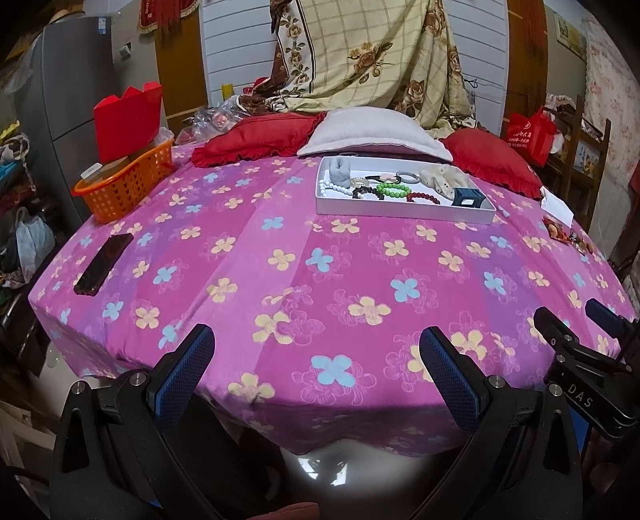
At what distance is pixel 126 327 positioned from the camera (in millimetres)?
247

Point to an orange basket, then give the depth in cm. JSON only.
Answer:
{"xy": [124, 187], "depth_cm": 42.8}

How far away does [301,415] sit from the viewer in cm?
20.8

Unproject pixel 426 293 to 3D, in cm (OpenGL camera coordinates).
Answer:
(13.4, -3.9, -27.7)

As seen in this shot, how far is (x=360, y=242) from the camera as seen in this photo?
35.2cm

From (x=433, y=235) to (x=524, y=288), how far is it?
17.4cm

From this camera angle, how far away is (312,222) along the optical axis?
1.294 ft

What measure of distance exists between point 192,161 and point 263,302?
627mm

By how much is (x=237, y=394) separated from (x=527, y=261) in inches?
18.14

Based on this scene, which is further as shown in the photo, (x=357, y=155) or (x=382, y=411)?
(x=357, y=155)

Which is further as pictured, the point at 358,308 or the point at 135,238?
the point at 135,238

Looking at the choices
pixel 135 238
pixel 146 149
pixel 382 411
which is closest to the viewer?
pixel 382 411

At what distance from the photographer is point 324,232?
37.4 centimetres

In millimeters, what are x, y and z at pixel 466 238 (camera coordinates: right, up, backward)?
(247, 39, -353)

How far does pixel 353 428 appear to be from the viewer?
8.62 inches

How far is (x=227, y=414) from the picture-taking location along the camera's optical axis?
0.761 ft

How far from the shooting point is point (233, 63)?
99.0cm

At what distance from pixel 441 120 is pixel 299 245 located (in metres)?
1.157

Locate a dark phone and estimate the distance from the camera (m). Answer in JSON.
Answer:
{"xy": [103, 263], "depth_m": 0.334}
